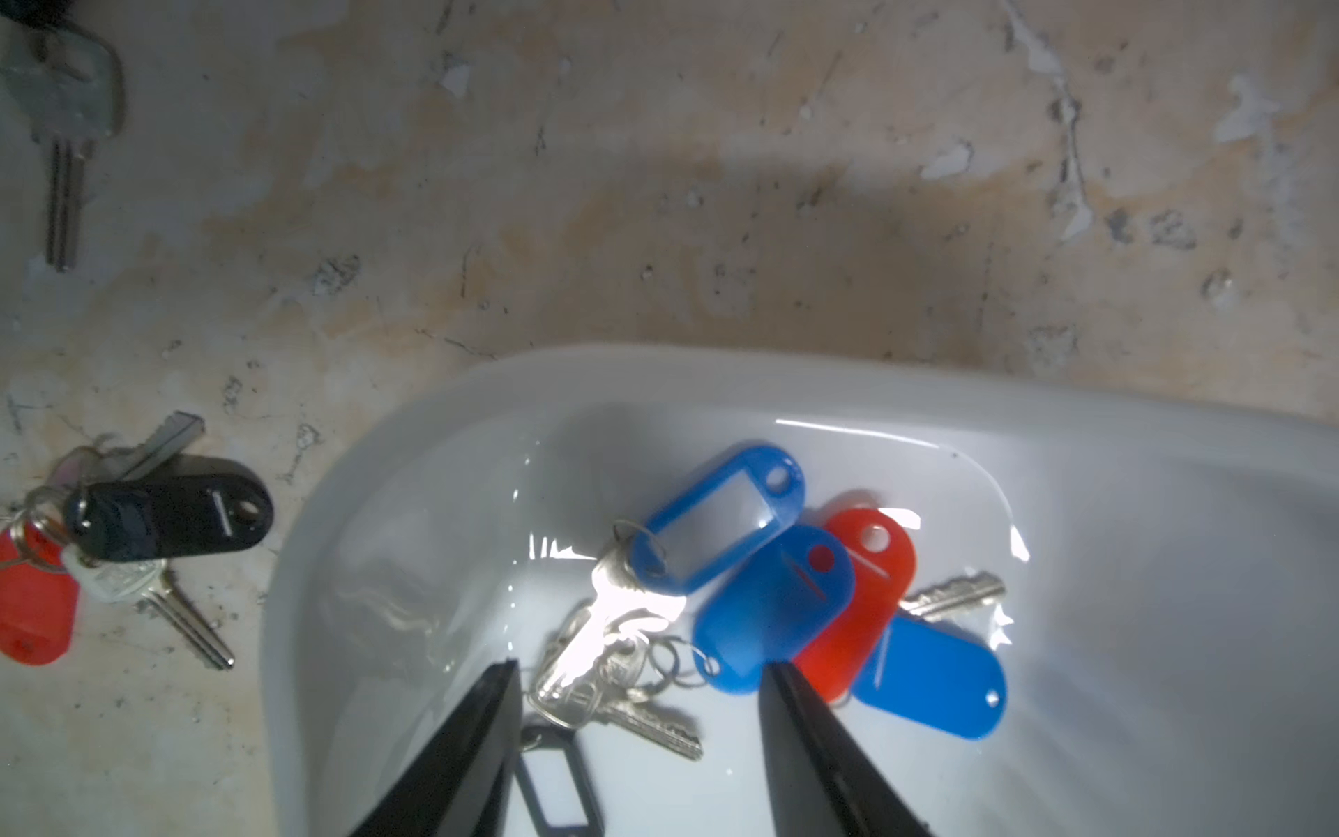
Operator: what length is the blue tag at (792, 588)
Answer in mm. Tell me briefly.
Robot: The span of the blue tag at (792, 588) along its longest direction is 46 mm.
